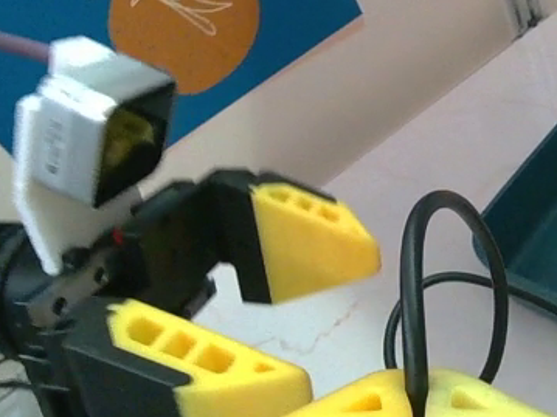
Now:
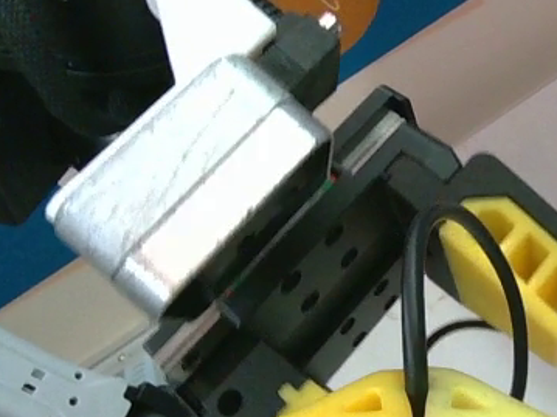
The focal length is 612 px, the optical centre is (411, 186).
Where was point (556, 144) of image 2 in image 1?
[442, 162]
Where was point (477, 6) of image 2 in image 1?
[358, 30]
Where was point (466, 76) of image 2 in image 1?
[351, 99]
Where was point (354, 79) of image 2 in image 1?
[236, 106]
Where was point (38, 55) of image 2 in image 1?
moved
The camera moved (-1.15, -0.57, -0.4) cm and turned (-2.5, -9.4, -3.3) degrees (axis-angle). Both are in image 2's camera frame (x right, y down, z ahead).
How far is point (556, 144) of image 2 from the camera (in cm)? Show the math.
Same point in image 1: (442, 162)
Lens distortion: small
With the camera's turn undone = (442, 162) rotated by (2.5, 9.4, 3.3) degrees = (547, 139)
Parallax in x = 547 − 556 = -9 px, too small to triangulate
Depth by eye ≈ 68.8 cm
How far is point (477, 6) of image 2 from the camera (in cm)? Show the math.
Same point in image 1: (358, 30)
Lens distortion: small
With the camera's turn undone = (358, 30) rotated by (2.5, 9.4, 3.3) degrees = (469, 1)
Parallax in x = 469 − 477 = -8 px, too small to triangulate
Depth by eye ≈ 76.8 cm
